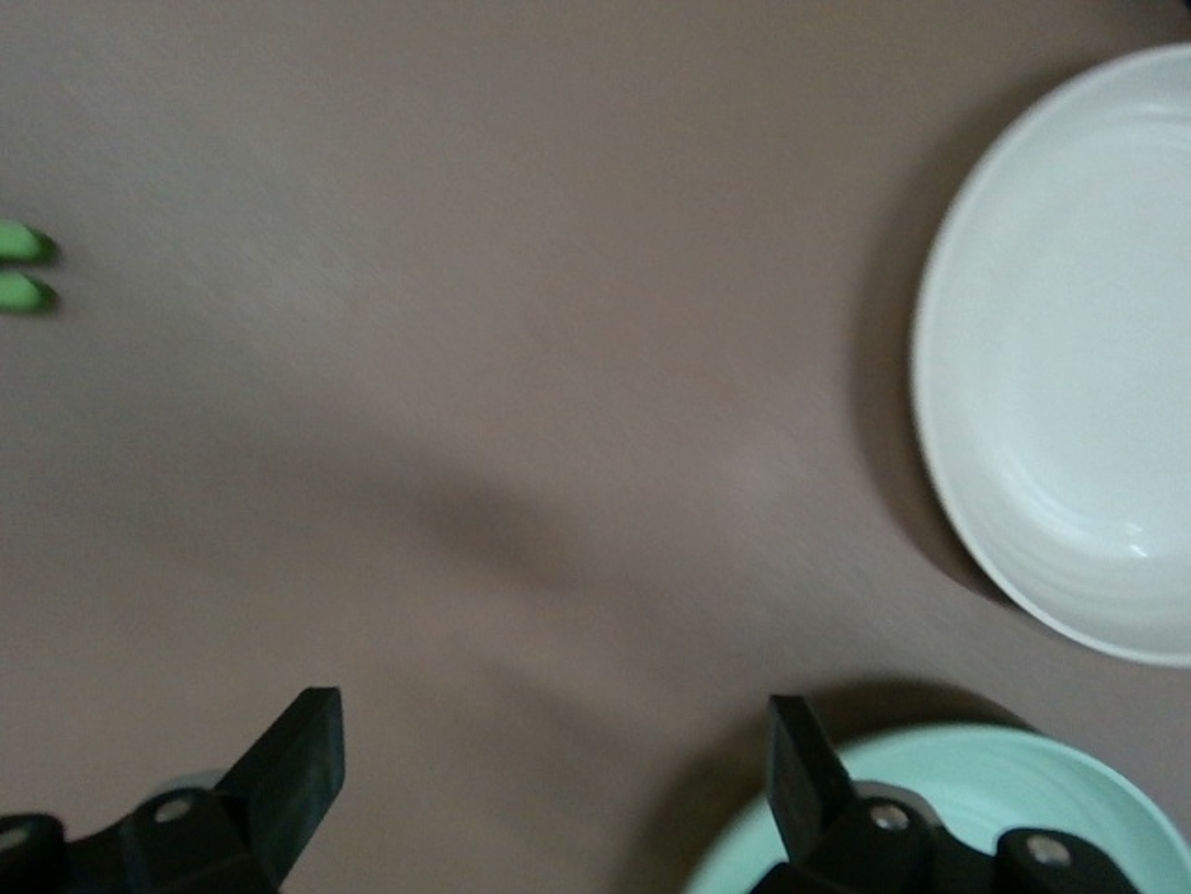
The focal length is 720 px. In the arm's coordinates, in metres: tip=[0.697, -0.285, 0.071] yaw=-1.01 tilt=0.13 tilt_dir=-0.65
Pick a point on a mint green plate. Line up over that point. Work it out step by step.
Mint green plate: at (994, 781)
Spot straight below the gripper: (541, 633)
Offset right in the picture ≈ 0.158 m
Offset up in the picture ≈ -0.059 m
Picture right, in the arm's axes = (cos(yaw), sin(yaw)) = (cos(-1.01), sin(-1.01)) = (0.532, -0.847)
Picture up, in the arm's axes = (-sin(yaw), cos(yaw)) = (0.847, 0.532)
Move = offset right * picture right + offset up * picture up = 0.158 * (0.532, -0.847) + (-0.059) * (0.847, 0.532) = (0.034, -0.165) m
New position = tip + move = (0.697, -0.285) + (0.034, -0.165) = (0.731, -0.450) m
Length of the move = sqrt(0.034^2 + (-0.165)^2) = 0.168 m
Lined up already (within 0.02 m)? 0.168 >= 0.02, so no
